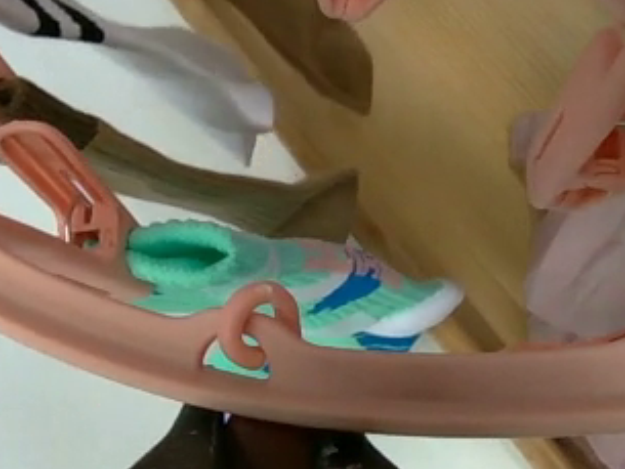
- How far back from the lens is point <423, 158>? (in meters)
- It's about 0.516m away.
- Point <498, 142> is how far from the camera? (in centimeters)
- Its depth is about 50.3cm.
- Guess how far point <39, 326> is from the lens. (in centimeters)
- Roughly 11.4cm from the viewpoint.
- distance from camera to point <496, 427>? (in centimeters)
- About 10.2cm from the camera.
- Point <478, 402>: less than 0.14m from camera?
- Yes.
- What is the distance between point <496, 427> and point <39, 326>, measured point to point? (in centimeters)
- That's roughly 6.5cm.
